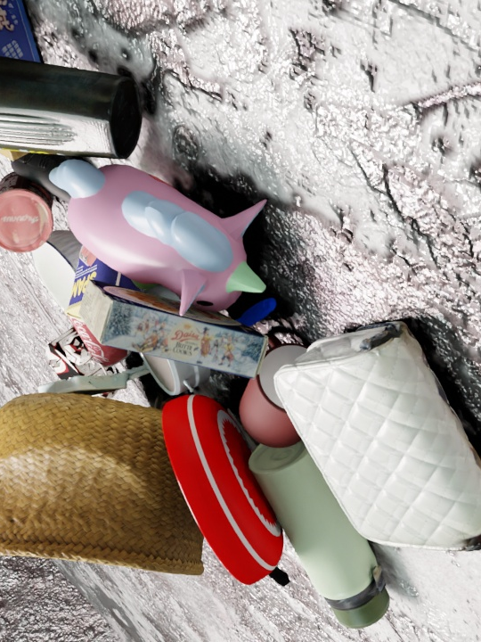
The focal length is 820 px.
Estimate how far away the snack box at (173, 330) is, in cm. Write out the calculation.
Edge pixels: (80, 305), (266, 349)
Real size across the view ~ 17.7 cm
Size in the image = sqrt((266 - 80)**2 + (349 - 305)**2) = 191 px
Depth = focal length * real size / size in the image = 820 * 17.7 / 191 = 76.0 cm
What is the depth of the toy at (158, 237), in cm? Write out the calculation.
Edge pixels: (50, 172), (264, 289)
Real size across the view ~ 21.7 cm
Size in the image = sqrt((264 - 50)**2 + (289 - 172)**2) = 244 px
Depth = focal length * real size / size in the image = 820 * 21.7 / 244 = 72.9 cm
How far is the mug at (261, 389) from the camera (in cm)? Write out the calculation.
Edge pixels: (274, 338), (268, 446)
Real size across the view ~ 10.3 cm
Size in the image = sqrt((274 - 268)**2 + (446 - 338)**2) = 108 px
Depth = focal length * real size / size in the image = 820 * 10.3 / 108 = 78.2 cm
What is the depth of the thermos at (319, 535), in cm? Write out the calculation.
Edge pixels: (273, 448), (370, 625)
Real size across the view ~ 21.8 cm
Size in the image = sqrt((370 - 273)**2 + (625 - 448)**2) = 202 px
Depth = focal length * real size / size in the image = 820 * 21.8 / 202 = 88.5 cm
